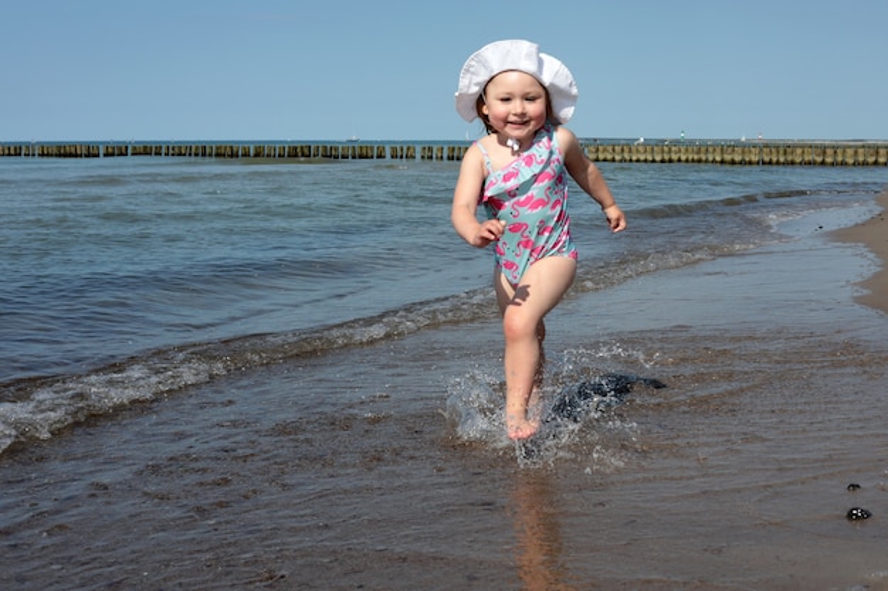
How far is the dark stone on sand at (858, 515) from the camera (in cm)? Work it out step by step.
Opposite edges: (845, 514), (872, 514)
Physical size ≈ 7.9 cm
Apparent size = 872 - 845 = 27 px
Focal length ≈ 1030 px
Distance = focal length · physical size / apparent size = 1030 · 7.9 / 27 = 301.4 cm
